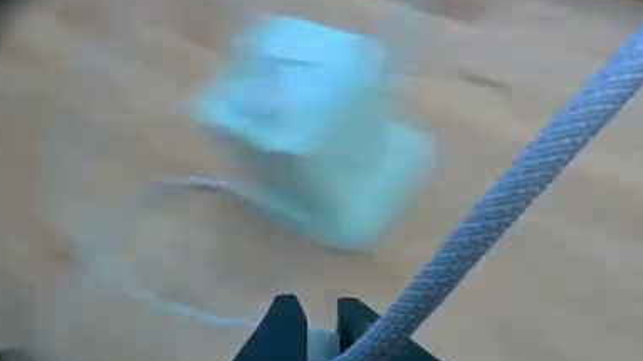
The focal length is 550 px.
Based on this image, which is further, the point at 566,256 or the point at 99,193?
the point at 99,193

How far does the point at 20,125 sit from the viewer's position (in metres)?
0.45

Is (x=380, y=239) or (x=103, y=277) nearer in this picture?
(x=380, y=239)

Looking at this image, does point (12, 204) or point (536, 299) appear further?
point (12, 204)

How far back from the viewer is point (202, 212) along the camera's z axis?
0.34 meters

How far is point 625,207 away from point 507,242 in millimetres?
53

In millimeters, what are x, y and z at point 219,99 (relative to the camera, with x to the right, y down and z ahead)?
(-49, -38, 259)

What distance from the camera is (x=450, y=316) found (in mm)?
261

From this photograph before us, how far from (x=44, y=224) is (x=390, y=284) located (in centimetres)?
26.1

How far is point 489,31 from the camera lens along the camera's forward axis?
338 mm

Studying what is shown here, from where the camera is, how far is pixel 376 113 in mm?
269

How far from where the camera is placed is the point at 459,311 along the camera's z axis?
0.26m

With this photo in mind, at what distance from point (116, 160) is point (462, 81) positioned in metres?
0.24

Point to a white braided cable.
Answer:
[522,178]

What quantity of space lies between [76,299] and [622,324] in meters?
0.30

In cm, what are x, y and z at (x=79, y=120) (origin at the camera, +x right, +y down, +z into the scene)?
(-19.4, -4.9, 42.7)

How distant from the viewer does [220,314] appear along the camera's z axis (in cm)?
29.9

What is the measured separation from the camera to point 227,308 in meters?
0.30
